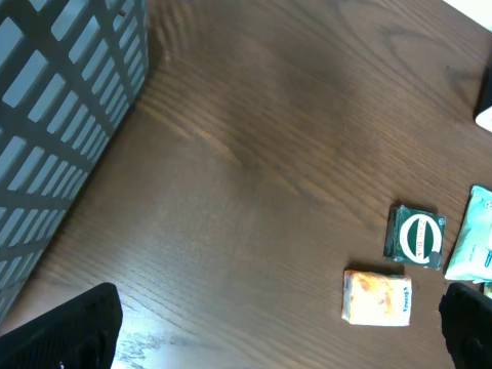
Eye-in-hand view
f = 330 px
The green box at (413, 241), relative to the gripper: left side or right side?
right
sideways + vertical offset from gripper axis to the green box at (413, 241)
right 6.1 in, then down 6.0 in
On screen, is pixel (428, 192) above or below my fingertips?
above
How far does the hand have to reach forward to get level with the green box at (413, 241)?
9.5 in
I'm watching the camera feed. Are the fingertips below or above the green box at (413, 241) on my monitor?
below
